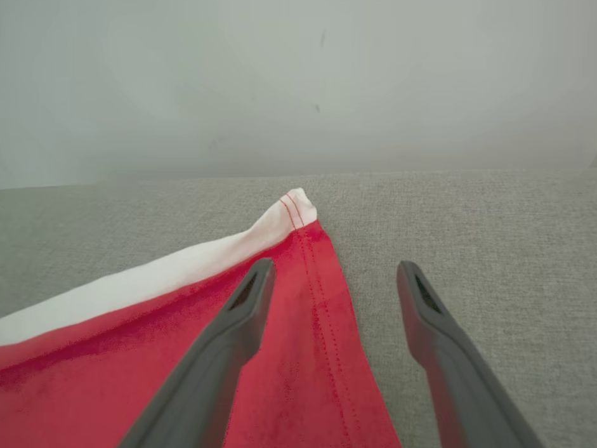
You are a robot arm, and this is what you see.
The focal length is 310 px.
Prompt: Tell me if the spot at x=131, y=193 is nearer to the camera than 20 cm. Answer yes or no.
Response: No.

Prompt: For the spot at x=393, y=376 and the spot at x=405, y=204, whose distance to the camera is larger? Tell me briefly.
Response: The spot at x=405, y=204.

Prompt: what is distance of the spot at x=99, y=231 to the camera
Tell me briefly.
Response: Close to 26.0 cm.

